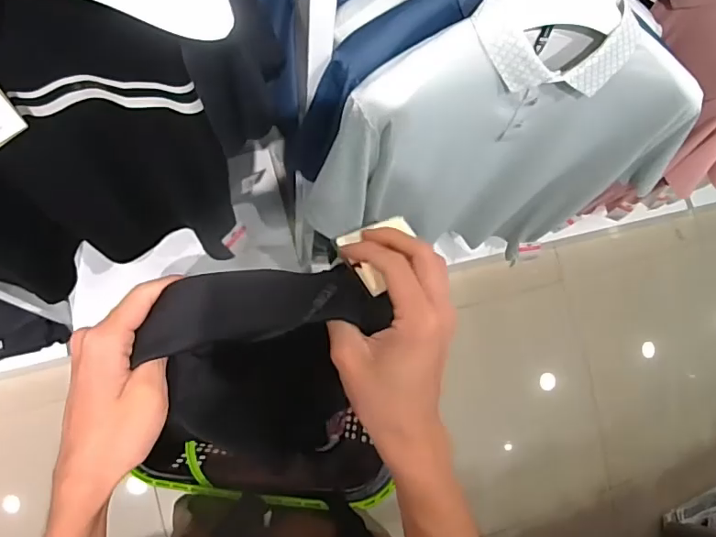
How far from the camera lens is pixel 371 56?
1.738 ft

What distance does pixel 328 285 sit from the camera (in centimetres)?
34.1

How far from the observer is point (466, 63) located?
519 millimetres

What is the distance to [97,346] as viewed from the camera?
26.8 centimetres

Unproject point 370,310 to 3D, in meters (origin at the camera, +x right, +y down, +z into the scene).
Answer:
(0.008, 0.027, 0.363)

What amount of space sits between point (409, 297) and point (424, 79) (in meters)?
0.277

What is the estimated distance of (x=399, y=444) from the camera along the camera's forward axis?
32.8cm

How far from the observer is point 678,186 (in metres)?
0.842

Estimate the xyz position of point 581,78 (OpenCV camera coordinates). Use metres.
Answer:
(0.247, -0.204, 0.549)

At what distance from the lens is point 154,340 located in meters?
0.289

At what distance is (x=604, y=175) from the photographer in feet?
2.559

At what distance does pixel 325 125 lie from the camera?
598 mm

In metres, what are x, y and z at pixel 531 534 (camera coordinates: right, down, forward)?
(0.517, 0.721, 1.398)
